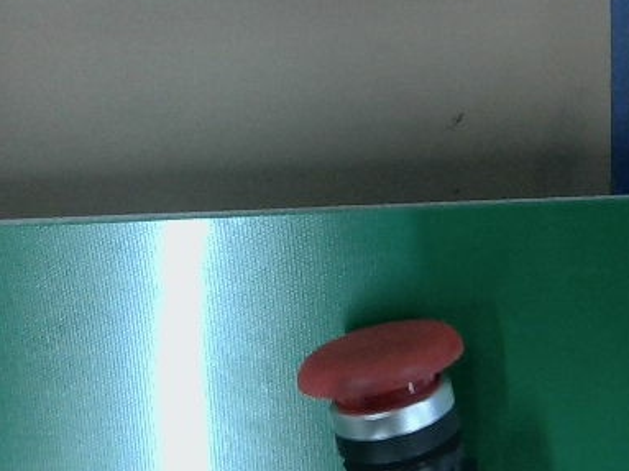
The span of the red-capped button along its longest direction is 0.040 metres.
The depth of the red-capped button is 0.176 metres.
